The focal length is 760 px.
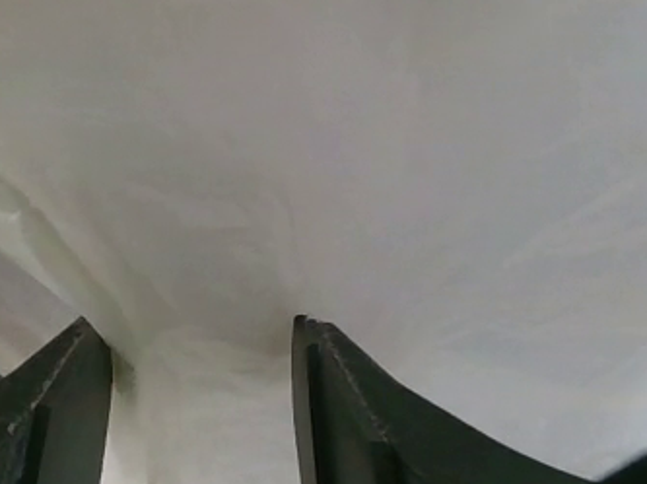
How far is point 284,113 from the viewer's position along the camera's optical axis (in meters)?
0.165

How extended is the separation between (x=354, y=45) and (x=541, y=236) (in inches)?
2.61

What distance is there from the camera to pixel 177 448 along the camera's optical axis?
0.176 meters

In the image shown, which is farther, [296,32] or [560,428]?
[560,428]

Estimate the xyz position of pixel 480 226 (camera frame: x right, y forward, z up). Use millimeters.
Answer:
(37, 187, 4)

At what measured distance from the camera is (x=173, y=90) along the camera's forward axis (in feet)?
0.514

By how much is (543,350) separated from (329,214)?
0.221ft

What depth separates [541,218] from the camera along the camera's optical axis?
0.626ft

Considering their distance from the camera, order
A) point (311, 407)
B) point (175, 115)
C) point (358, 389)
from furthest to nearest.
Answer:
1. point (175, 115)
2. point (311, 407)
3. point (358, 389)

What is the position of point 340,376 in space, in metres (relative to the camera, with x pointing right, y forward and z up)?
(0.002, 0.111, -0.019)

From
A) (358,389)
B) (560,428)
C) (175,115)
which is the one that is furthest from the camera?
(560,428)

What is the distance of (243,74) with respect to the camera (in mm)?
161

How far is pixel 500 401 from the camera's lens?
197 mm

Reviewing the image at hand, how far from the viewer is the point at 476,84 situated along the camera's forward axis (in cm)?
17.6

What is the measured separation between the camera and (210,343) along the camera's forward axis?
0.551ft

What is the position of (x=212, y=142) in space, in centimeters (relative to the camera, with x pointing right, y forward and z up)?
(-2.3, 15.9, 2.1)

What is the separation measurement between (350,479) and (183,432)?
8.7 centimetres

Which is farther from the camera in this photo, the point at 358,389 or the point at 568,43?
the point at 568,43

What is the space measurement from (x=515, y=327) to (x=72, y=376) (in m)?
0.122

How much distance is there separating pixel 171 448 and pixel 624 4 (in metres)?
0.144

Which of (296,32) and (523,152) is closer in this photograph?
(296,32)

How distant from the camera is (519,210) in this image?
188mm
